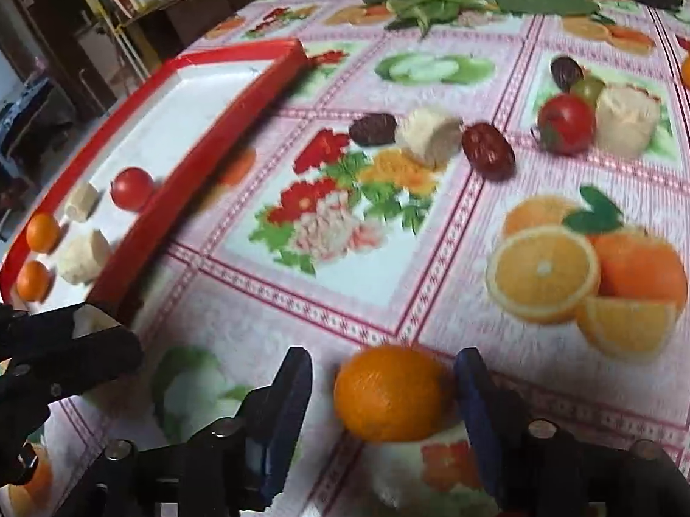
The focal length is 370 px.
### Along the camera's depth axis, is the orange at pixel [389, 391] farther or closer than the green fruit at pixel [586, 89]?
Closer

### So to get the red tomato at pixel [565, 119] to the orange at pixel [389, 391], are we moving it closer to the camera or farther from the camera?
Closer

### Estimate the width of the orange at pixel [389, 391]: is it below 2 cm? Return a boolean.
False

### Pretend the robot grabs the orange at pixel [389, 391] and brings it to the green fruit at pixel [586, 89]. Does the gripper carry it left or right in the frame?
Right

